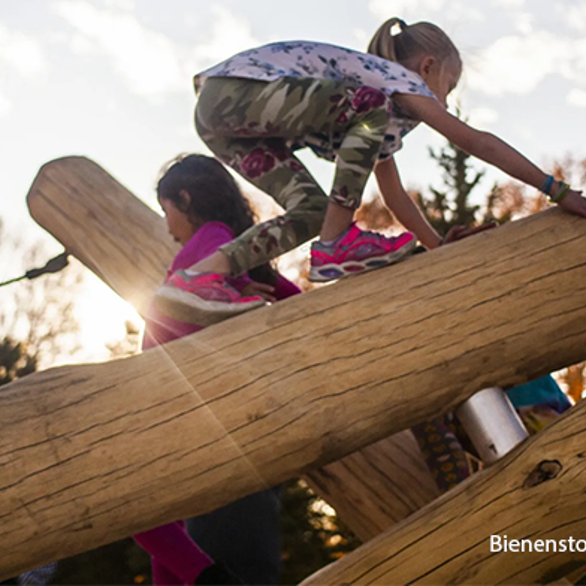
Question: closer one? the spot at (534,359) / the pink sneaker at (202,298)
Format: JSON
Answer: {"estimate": "spot at (534,359)"}

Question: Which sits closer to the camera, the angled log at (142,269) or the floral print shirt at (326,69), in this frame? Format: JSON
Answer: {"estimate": "floral print shirt"}

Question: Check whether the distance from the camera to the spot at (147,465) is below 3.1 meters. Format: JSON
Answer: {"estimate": true}

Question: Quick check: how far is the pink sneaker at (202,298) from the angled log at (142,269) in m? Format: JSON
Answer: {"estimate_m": 0.66}

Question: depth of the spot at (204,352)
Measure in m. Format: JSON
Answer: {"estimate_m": 1.41}

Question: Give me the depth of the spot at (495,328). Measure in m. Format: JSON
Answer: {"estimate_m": 1.46}

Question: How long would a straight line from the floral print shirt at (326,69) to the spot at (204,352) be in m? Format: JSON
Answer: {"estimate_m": 0.80}

